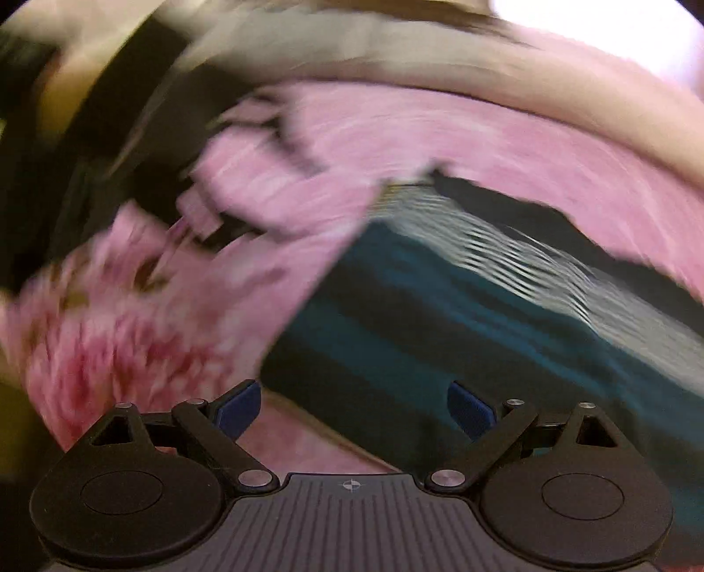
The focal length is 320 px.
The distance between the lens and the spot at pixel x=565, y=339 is 23.6 cm.
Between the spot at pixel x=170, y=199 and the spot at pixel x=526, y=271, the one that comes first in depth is the spot at pixel x=170, y=199.
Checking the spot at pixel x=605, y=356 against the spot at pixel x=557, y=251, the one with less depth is the spot at pixel x=605, y=356.
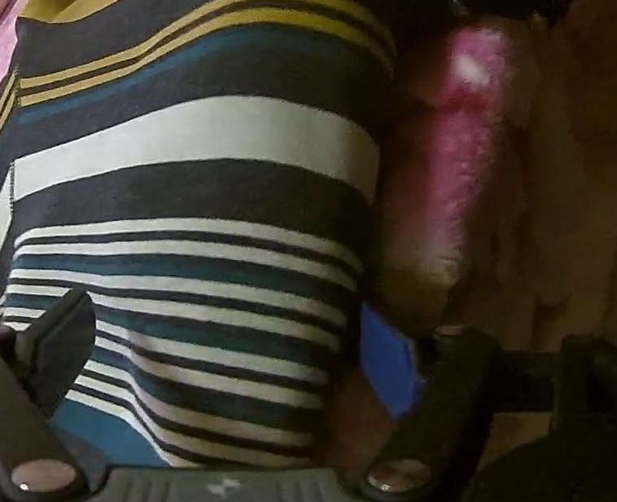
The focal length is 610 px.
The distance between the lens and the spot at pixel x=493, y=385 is 9.2 cm.
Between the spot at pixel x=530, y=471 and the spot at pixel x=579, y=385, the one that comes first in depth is the spot at pixel x=530, y=471.
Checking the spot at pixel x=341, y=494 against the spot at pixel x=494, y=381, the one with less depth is the spot at pixel x=341, y=494.
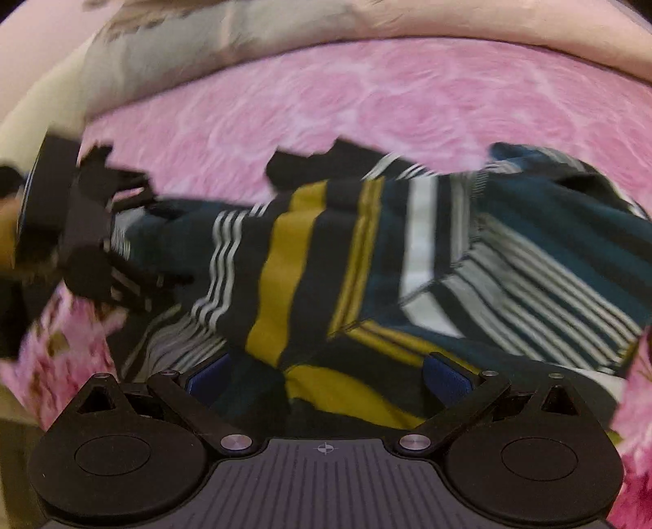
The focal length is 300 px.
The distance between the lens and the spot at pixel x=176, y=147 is 39.2 cm.
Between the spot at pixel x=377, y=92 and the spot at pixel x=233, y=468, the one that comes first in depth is the spot at pixel x=233, y=468.
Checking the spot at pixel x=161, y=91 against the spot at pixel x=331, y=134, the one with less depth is the spot at pixel x=331, y=134.
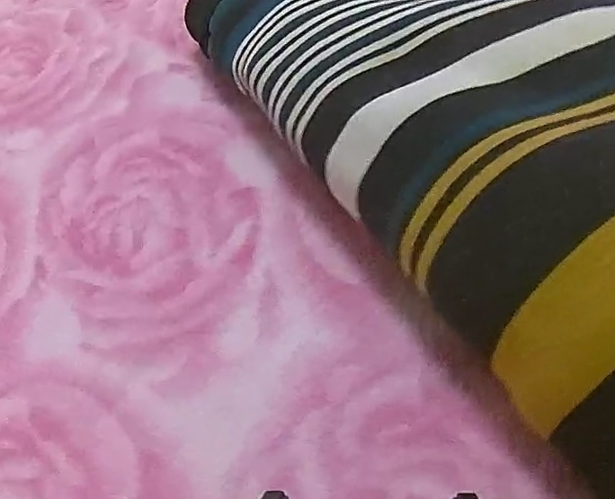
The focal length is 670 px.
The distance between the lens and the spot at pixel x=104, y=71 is 29.6 cm.
